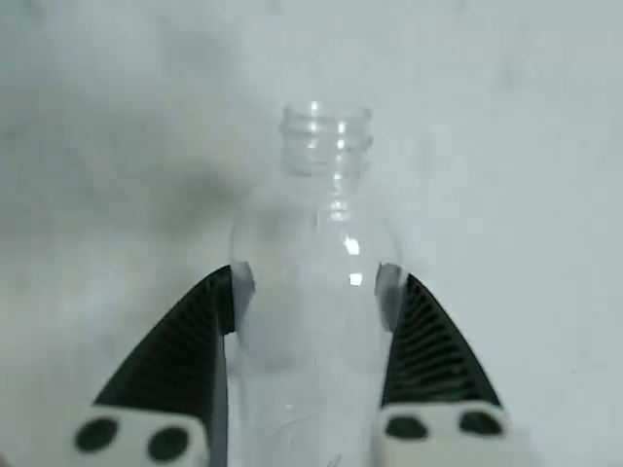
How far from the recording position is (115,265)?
13.9 centimetres

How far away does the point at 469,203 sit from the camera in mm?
163

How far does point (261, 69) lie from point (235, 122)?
1.8cm

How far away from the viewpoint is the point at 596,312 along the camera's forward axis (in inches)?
7.61

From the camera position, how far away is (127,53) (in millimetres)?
124

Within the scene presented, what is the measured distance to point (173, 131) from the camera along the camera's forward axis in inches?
5.21

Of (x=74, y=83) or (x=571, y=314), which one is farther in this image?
(x=571, y=314)

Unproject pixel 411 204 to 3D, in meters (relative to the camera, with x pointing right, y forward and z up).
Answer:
(0.033, 0.157, 0.010)

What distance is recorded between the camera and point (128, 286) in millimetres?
142

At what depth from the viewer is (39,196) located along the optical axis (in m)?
0.129

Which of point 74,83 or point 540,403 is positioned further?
point 540,403

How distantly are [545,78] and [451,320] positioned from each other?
3.98 inches

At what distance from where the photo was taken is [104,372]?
0.150 meters

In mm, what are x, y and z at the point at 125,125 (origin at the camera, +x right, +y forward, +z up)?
(-57, 129, 32)

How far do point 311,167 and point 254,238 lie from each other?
1.17 inches

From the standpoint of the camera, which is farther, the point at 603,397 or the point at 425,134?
the point at 603,397

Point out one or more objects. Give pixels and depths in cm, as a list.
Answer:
- uncapped bottle (321, 195): 14.3 cm

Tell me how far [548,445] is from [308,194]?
175mm
